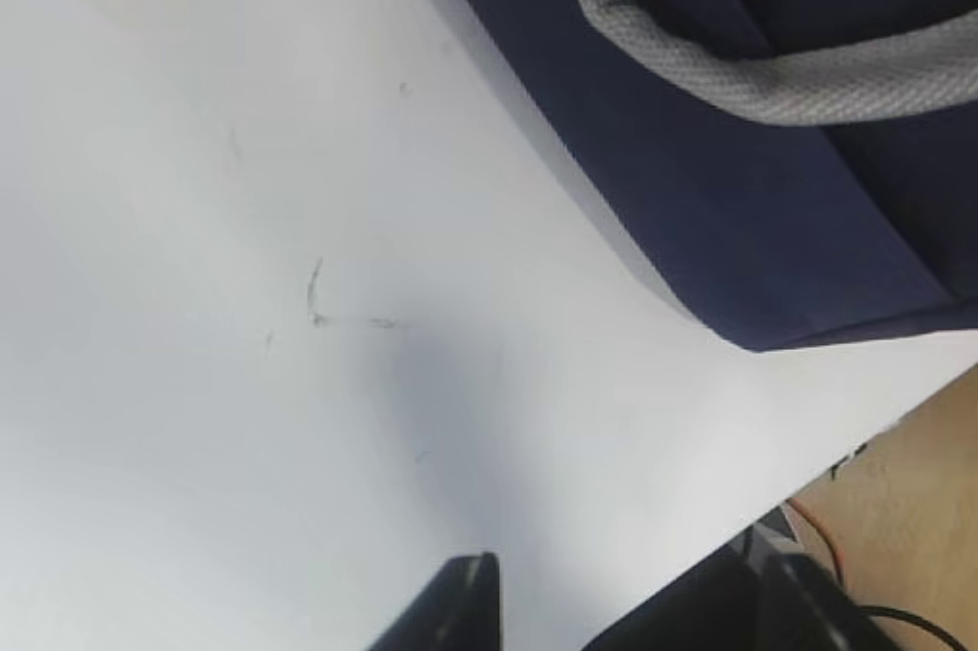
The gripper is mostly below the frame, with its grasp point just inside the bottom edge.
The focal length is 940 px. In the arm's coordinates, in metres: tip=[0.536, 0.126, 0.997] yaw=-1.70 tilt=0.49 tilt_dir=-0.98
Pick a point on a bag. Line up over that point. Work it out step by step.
Bag: pixel (925, 192)
Spot straight below the gripper: (389, 432)
Gap right in the image ≈ 0.092 m
Gap up in the image ≈ 0.065 m
Image right, in the arm's axes = (cos(yaw), sin(yaw)) = (cos(-1.70), sin(-1.70)) = (-0.129, -0.992)
Image up, in the arm's axes = (-sin(yaw), cos(yaw)) = (0.992, -0.129)
Move = gap right × image right + gap up × image up = 0.092 × (-0.129, -0.992) + 0.065 × (0.992, -0.129) = (0.053, -0.100) m
Target = tip + move = (0.536, 0.126) + (0.053, -0.100) = (0.589, 0.026) m
Length of the move = √(0.053² + (-0.100)²) = 0.113 m
Lined up already (within 0.02 m)? 0.113 ≥ 0.02, so no
